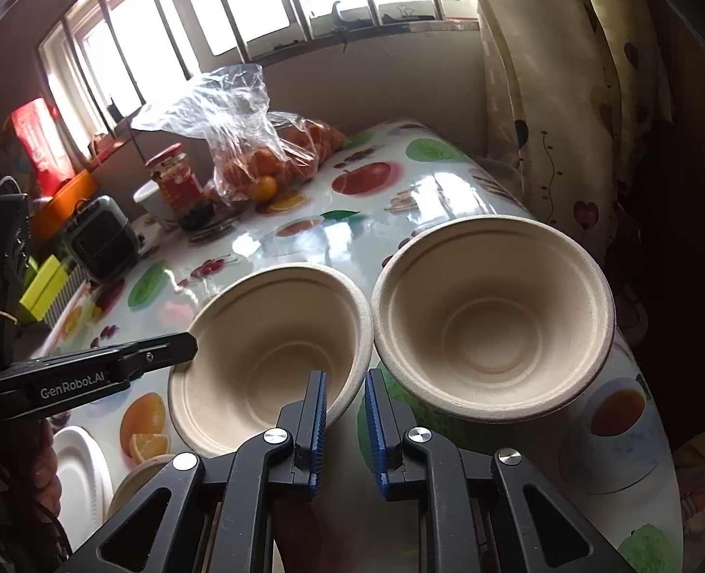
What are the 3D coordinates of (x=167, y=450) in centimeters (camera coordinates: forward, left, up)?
(16.5, 14.0, -12.3)

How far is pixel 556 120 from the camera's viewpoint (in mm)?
284

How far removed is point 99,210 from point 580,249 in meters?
0.585

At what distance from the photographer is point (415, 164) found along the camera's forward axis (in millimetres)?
353

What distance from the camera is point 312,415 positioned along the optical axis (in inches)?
3.52

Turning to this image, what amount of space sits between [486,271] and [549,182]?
11.37 inches

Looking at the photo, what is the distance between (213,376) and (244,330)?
0.040 m

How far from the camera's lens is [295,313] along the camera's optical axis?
0.195m

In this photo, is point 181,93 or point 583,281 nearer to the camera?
point 583,281

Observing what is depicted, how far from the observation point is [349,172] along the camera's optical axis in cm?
39.9

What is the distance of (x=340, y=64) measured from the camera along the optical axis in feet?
1.544

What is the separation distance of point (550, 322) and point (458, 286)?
0.066 m

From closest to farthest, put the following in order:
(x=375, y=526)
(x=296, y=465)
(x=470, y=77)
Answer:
(x=296, y=465) → (x=375, y=526) → (x=470, y=77)

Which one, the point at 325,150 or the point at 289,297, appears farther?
the point at 325,150

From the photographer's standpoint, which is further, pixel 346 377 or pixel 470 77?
pixel 470 77

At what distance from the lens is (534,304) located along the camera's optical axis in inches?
6.39

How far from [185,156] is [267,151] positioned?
129mm

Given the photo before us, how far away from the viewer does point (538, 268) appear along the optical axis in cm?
15.7

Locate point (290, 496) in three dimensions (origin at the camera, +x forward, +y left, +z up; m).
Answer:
(0.062, 0.016, -0.055)

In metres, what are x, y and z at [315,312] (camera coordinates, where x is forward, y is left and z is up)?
(0.188, 0.024, -0.016)

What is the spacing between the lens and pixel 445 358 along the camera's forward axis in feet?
0.552

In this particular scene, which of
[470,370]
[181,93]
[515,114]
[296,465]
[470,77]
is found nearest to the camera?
[296,465]

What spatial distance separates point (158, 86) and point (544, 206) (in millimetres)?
831
